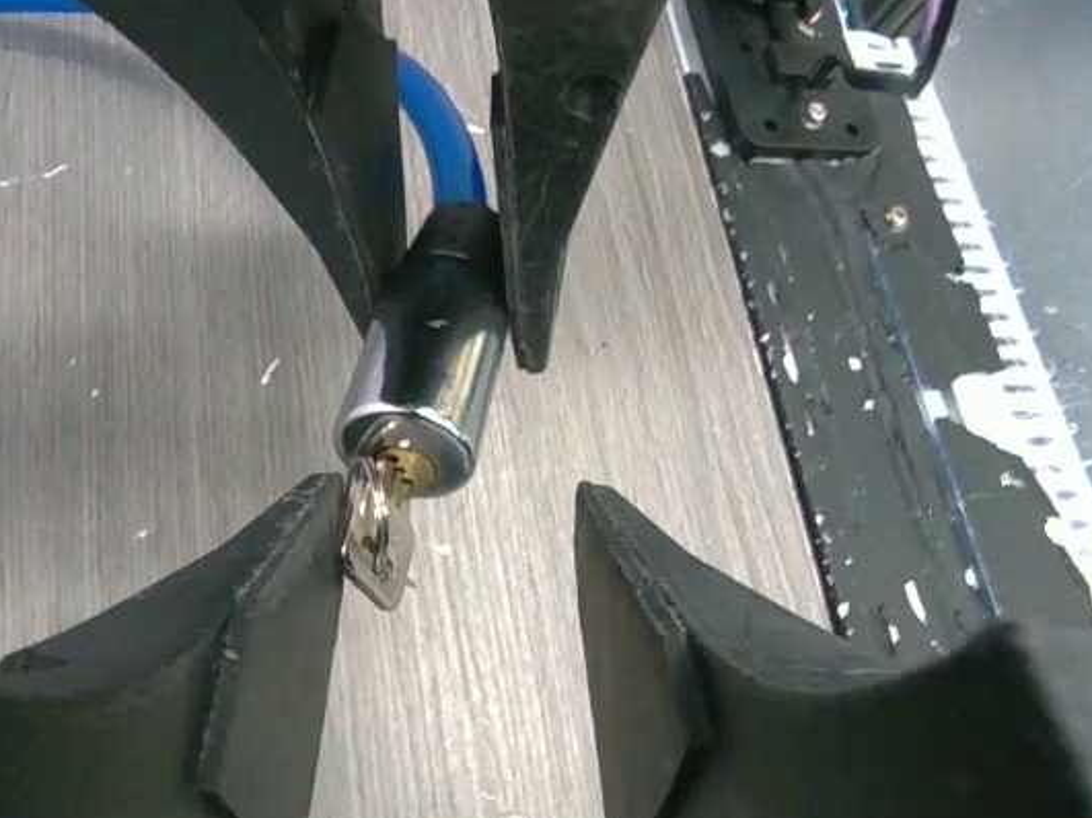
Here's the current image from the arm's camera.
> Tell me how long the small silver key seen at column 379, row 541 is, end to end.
about 2.4 cm
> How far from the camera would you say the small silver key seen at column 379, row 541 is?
about 14.2 cm
